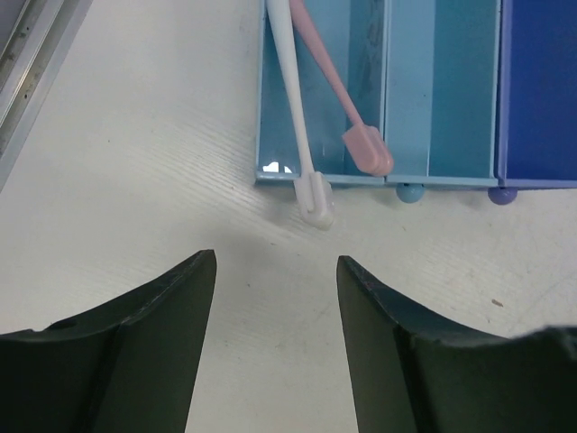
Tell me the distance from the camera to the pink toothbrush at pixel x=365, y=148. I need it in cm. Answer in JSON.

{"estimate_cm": 18.8}

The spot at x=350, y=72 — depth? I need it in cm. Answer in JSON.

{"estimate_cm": 26.3}

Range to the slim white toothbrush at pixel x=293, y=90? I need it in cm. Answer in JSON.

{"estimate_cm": 20.5}

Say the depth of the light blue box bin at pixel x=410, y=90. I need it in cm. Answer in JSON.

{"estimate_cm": 28.2}

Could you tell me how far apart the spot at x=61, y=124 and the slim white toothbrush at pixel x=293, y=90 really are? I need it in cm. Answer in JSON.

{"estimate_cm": 16.6}

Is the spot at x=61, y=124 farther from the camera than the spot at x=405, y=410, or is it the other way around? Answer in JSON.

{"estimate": "spot at x=61, y=124"}

